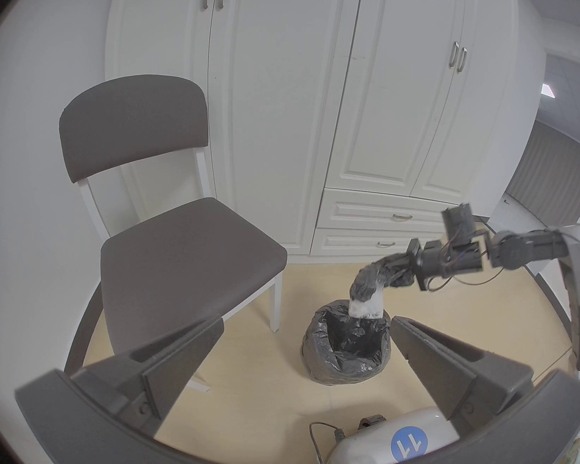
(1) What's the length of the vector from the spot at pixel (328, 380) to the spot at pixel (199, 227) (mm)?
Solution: 540
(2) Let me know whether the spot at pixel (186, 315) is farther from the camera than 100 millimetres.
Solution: Yes
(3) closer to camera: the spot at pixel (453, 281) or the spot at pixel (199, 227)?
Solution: spot at pixel (199, 227)
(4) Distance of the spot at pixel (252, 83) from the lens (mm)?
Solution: 426
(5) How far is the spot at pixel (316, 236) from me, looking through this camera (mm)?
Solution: 815
